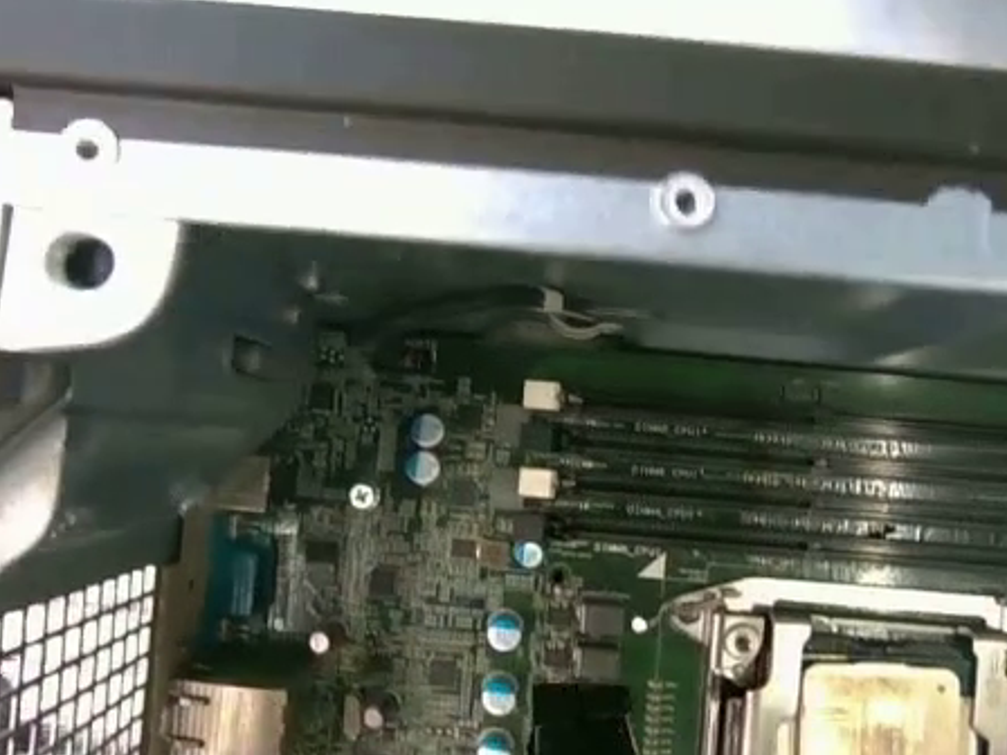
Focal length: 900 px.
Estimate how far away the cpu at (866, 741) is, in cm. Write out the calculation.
Actual span ≈ 4.1 cm
Edge pixels: (798, 735), (968, 752)
Apparent span = √((968 - 798)² + (752 - 735)²) = 171 px
Distance from the camera = focal length × actual span / apparent span = 900 × 4.1 / 171 = 21.6 cm
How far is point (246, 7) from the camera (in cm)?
7.4
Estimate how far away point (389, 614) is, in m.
0.218
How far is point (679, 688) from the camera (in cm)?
21.7
